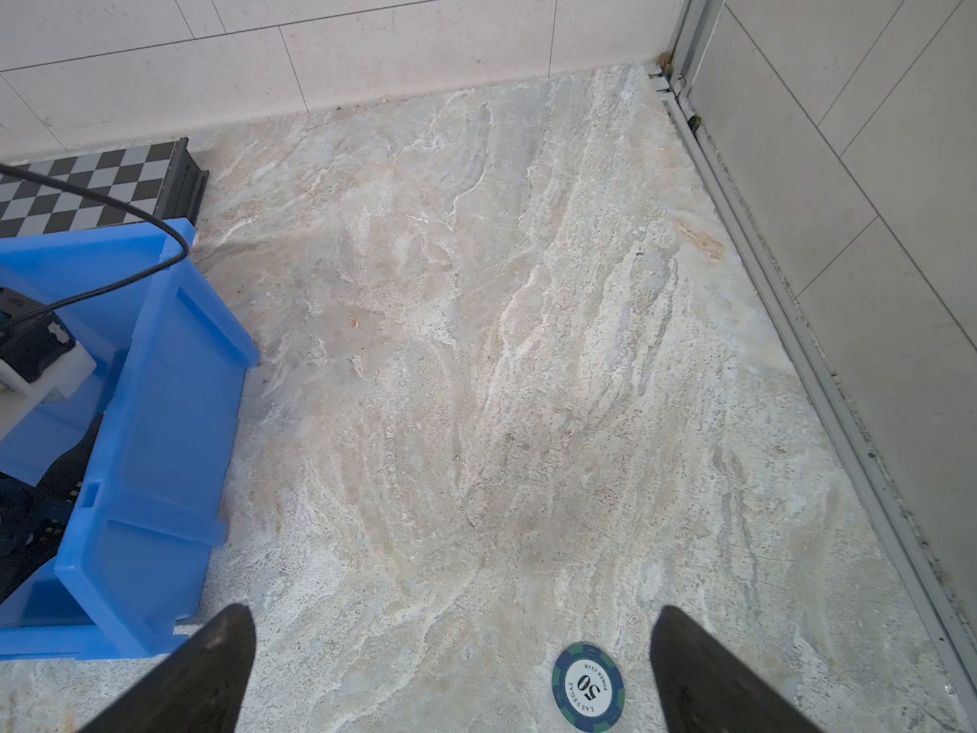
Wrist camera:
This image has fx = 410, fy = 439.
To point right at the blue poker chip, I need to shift 8 cm to the right and 16 cm down.
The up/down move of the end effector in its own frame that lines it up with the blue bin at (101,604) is 9 cm down.
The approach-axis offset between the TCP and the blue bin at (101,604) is 7 cm.
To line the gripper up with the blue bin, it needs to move 17 cm to the left.
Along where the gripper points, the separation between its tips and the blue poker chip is 8 cm.
